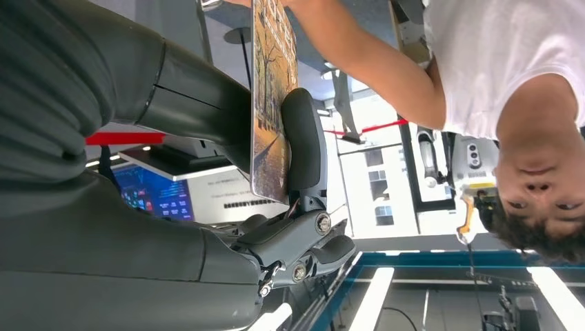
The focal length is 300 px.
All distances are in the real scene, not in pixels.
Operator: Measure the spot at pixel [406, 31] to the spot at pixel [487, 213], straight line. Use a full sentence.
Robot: Between the spot at pixel [406, 31] and the spot at pixel [487, 213], the distance is 181.8cm.
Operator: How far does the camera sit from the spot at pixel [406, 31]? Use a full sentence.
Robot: The spot at pixel [406, 31] sits 272.5cm from the camera.
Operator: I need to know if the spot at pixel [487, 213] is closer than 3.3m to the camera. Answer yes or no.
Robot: Yes.
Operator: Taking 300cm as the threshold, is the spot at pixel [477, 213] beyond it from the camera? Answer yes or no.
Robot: No.
